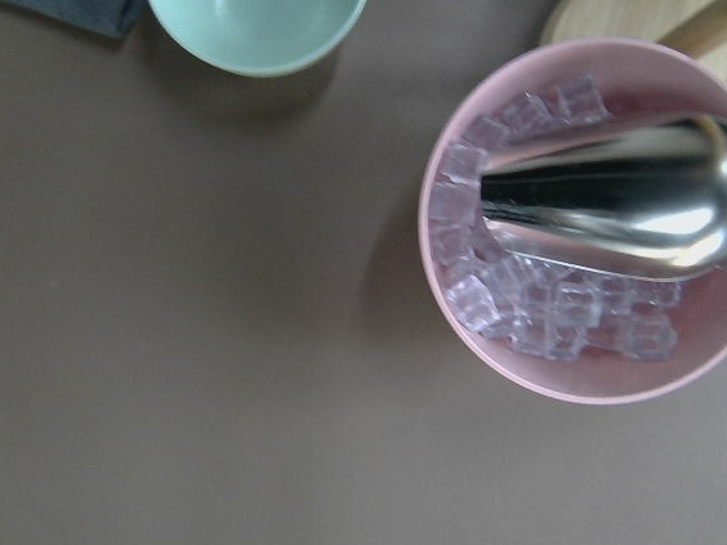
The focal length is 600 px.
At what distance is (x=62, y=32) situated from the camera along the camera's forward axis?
0.390 metres

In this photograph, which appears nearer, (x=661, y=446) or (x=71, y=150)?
(x=71, y=150)

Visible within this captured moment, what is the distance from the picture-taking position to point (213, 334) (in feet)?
1.319

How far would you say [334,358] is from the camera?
406 mm

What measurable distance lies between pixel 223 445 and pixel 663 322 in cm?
29.3

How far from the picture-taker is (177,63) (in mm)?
397

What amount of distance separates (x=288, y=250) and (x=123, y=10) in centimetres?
19.0

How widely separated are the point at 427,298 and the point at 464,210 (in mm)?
82

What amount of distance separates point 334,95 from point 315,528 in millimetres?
295

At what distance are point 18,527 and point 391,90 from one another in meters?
0.389

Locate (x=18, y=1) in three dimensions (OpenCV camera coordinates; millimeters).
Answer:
(-223, -175, 384)

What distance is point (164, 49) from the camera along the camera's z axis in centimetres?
39.6

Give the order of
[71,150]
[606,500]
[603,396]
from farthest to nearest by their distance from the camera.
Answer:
[606,500], [71,150], [603,396]

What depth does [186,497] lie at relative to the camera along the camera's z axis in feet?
1.327

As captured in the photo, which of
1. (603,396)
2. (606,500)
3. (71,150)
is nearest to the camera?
(603,396)

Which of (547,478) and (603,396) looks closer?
(603,396)

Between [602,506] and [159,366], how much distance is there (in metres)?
0.323

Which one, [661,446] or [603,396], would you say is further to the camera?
[661,446]

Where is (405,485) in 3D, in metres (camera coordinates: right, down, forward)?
(0.029, 0.147, 0.411)

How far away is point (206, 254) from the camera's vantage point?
0.400m

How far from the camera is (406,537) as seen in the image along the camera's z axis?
1.350 ft

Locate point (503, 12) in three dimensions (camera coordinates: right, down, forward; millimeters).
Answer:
(96, -178, 407)

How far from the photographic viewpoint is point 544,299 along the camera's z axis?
36.2 cm
